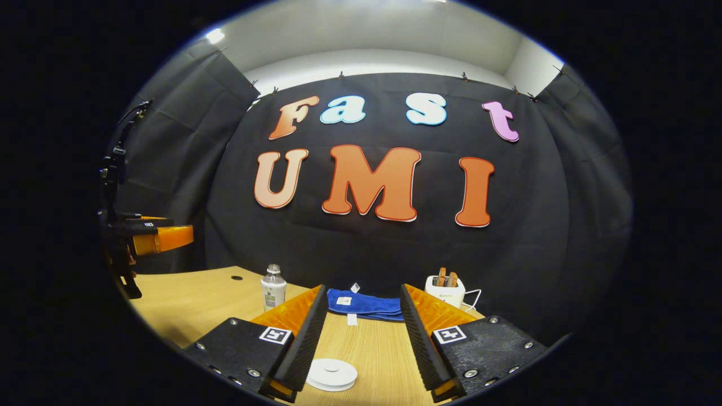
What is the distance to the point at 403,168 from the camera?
65.4 centimetres

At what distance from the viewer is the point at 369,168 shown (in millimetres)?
683

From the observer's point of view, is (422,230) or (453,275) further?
(422,230)

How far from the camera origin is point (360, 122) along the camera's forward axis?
75.1 cm

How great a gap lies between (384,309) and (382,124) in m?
0.824

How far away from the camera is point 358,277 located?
66.6cm

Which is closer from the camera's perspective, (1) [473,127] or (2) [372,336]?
(2) [372,336]

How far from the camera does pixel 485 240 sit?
0.552 m

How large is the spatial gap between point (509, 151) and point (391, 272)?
0.758 m

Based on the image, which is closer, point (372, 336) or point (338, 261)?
point (372, 336)

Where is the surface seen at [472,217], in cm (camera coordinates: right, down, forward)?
(40.3, 4.3, 57.1)

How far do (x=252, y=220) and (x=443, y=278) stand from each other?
0.854 meters

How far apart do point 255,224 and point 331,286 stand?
0.485m

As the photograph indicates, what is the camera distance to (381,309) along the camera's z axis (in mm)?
510

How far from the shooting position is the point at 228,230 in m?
0.786

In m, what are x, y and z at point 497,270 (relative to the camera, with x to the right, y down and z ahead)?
(0.525, 0.280, 0.519)

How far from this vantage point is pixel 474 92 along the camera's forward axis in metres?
0.651
